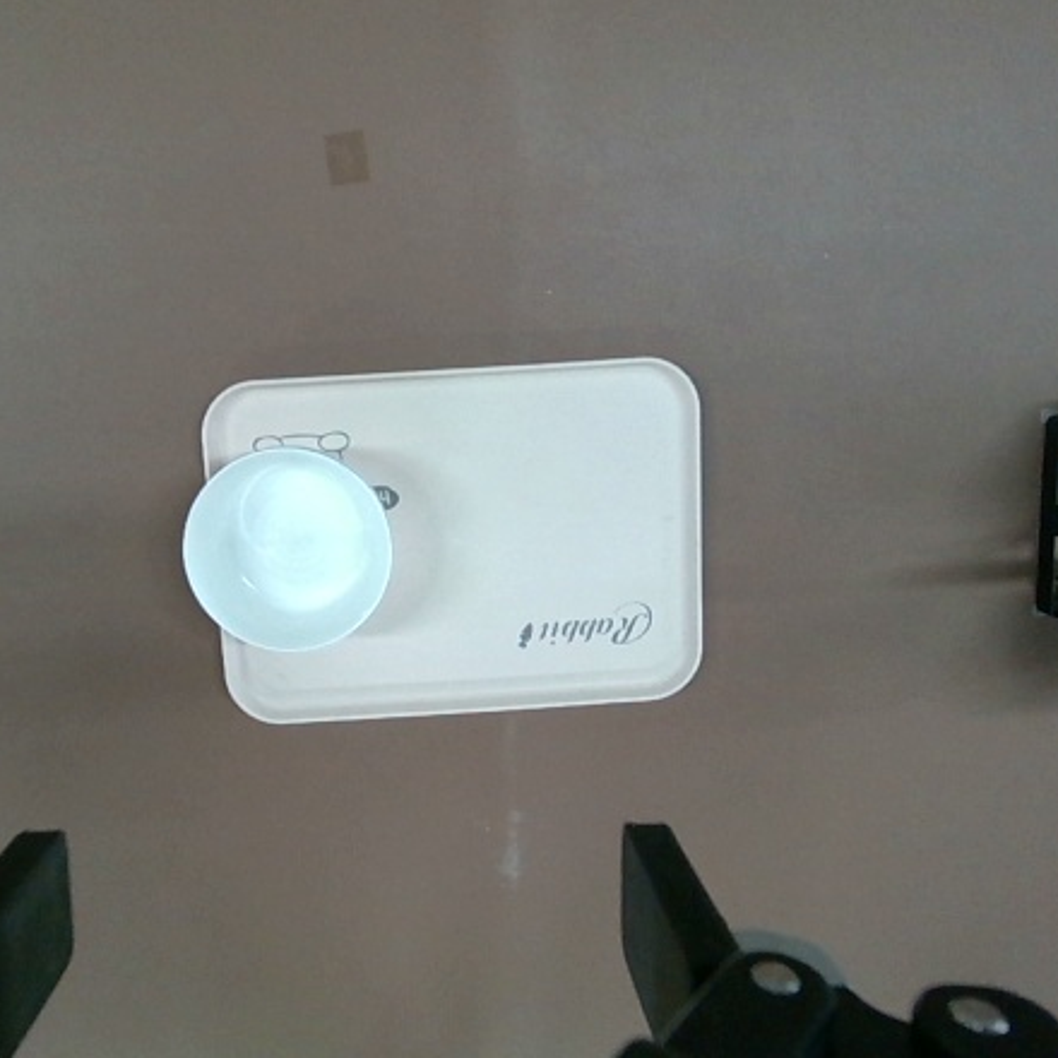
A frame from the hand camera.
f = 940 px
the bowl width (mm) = 121
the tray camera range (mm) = 591
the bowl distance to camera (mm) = 575
